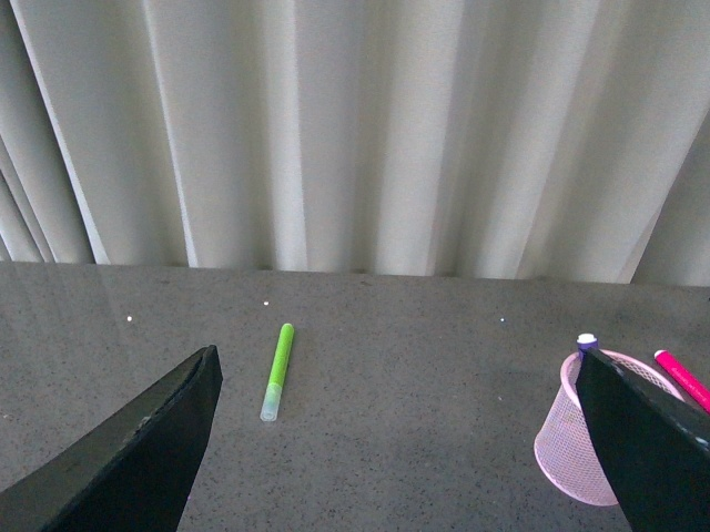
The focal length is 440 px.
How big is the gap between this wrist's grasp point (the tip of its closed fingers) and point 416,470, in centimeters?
32.9

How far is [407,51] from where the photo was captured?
0.495m

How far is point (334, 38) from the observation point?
0.486m

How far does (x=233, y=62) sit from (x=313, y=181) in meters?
0.167

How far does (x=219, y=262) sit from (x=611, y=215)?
0.570m

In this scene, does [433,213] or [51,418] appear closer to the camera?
[51,418]

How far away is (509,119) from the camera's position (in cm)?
55.4

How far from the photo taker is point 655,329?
575mm

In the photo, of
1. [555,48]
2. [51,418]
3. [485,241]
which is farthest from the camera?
[485,241]

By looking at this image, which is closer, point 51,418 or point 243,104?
point 51,418

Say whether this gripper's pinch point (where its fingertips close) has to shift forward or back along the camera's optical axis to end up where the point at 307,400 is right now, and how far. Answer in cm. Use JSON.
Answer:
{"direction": "forward", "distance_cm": 34.7}

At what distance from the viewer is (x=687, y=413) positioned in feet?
0.250

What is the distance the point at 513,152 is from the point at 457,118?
0.093 m

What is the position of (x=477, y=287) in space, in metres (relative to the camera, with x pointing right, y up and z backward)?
(0.179, -0.022, -0.644)

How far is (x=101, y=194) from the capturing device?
586 millimetres

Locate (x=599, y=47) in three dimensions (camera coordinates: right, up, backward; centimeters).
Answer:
(28.0, 25.7, -50.0)

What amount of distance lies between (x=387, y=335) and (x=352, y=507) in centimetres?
22.2

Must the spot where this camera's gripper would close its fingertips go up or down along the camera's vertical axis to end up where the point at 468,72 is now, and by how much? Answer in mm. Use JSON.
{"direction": "up", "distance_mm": 254}

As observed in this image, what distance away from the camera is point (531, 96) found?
528 mm

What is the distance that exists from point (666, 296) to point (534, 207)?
9.98 inches

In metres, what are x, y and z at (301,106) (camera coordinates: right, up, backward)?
(-0.062, 0.194, -0.518)

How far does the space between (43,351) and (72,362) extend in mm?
44

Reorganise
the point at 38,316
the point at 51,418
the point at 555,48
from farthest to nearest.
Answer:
the point at 38,316
the point at 555,48
the point at 51,418

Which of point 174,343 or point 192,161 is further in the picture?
point 192,161

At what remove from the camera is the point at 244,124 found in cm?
56.7

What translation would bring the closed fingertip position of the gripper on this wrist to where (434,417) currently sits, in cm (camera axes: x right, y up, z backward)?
(7.1, -12.3, -33.8)

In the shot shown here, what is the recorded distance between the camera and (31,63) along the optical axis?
506 millimetres
